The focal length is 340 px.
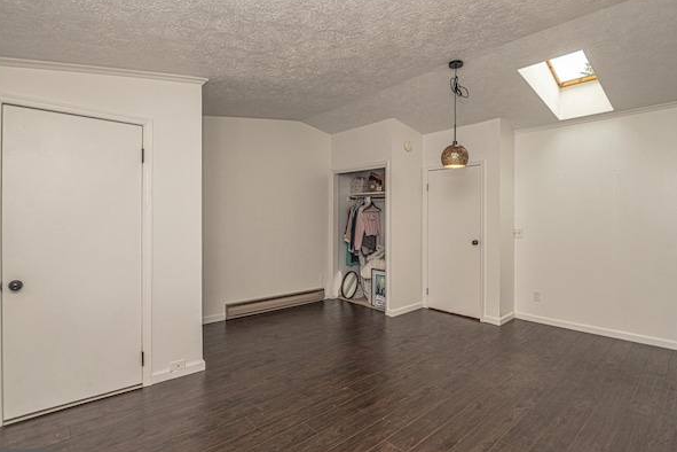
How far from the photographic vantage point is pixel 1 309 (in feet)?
7.15

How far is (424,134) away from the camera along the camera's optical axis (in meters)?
4.99

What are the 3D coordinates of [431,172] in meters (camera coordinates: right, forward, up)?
(1.36, 4.97, 0.78)

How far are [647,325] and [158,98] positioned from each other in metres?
5.31

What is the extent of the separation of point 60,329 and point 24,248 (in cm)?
61

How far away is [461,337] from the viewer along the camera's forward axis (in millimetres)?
3774

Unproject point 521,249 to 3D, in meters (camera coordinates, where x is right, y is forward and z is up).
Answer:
(2.46, 4.53, -0.32)

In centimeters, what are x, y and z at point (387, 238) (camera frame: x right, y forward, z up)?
(66, 455, -17)

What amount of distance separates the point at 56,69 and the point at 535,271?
5.27 meters

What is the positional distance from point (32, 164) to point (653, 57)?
4.74 meters

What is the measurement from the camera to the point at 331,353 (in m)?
3.34

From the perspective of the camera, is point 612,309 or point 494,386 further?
point 612,309

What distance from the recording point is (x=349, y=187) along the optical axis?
229 inches

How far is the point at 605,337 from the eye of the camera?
3.81 metres

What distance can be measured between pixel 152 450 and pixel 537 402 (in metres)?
2.60

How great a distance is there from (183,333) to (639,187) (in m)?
4.85

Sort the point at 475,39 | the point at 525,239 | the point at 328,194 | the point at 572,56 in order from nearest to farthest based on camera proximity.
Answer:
the point at 475,39, the point at 572,56, the point at 525,239, the point at 328,194

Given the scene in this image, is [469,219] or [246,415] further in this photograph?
[469,219]

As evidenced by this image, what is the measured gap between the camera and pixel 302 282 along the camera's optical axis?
5244 mm

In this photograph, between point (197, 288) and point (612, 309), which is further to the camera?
point (612, 309)

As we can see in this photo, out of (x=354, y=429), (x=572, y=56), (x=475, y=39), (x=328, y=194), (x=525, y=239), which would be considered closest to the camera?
(x=354, y=429)

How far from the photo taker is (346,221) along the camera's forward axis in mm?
5717

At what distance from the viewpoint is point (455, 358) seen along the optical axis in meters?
3.23
